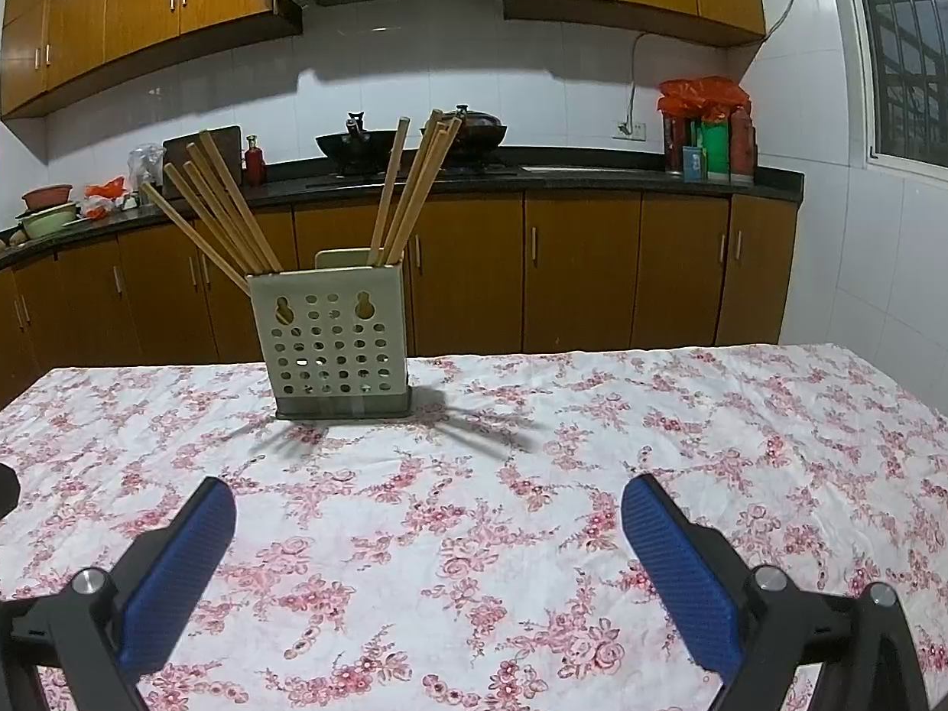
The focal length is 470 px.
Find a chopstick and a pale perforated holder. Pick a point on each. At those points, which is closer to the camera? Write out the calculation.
Chopstick: pixel (379, 238), depth ≈ 35.1 cm
Pale perforated holder: pixel (332, 324), depth ≈ 39.0 cm
Compare the depths: 35.1 < 39.0
Closer to the camera: chopstick
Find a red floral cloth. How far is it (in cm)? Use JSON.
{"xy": [430, 600], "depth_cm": 24.2}
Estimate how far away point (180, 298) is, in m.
1.58
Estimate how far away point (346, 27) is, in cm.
167.1
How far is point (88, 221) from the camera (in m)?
1.72
